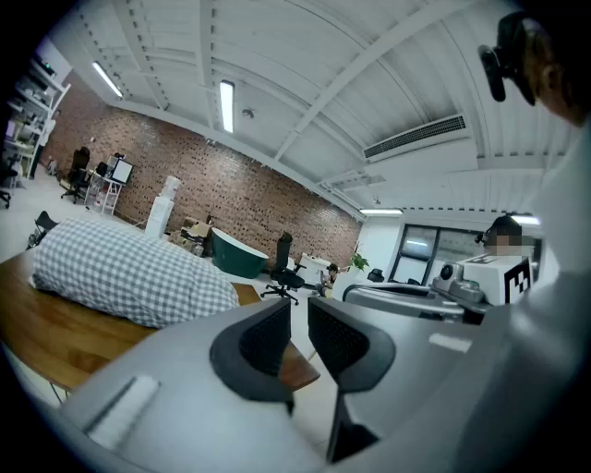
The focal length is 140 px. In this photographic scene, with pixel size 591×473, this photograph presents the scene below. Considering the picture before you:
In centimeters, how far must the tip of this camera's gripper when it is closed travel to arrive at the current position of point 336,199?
452.2

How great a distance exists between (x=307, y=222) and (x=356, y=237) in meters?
2.409

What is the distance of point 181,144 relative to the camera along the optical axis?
7.904 feet

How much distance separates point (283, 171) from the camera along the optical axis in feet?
11.859

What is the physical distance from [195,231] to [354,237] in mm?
5091

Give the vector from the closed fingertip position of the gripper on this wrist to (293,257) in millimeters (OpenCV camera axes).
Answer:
(-150, 667, 3832)

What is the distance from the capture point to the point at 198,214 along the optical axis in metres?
2.723

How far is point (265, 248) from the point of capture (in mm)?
3532

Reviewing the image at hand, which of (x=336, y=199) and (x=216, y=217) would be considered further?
(x=336, y=199)

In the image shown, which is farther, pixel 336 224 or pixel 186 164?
pixel 336 224

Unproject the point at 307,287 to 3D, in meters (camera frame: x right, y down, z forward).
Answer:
(0.247, 1.562, 3.756)

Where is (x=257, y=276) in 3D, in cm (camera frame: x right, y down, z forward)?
(-88.7, 96.8, 288.8)

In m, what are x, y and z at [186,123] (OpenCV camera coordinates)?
(-2.788, -2.709, 2.378)

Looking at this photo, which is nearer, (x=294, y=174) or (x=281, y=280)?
(x=281, y=280)

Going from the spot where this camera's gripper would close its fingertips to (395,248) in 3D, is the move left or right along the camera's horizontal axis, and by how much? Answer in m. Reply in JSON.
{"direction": "right", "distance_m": 3.179}

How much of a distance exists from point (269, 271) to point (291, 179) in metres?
2.617

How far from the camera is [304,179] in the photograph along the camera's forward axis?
3.833 metres

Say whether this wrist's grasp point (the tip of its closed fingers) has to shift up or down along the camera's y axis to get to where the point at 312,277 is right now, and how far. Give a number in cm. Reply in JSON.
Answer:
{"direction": "down", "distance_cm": 120.6}

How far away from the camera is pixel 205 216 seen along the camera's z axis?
2.806 meters

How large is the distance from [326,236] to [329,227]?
0.328 m

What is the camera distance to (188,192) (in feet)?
8.532

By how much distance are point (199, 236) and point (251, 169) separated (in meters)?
2.042

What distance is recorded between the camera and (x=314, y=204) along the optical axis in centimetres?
427.8

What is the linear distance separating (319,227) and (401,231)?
2.815 m

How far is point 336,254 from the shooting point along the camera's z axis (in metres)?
4.812
